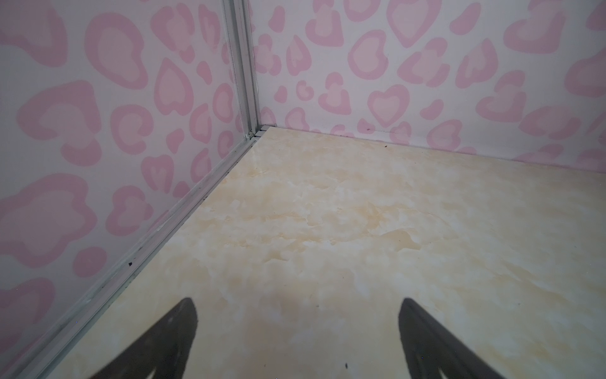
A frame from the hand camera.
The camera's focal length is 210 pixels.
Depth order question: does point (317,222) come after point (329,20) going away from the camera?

No

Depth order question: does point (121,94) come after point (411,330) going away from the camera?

Yes

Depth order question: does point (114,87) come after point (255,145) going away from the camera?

No

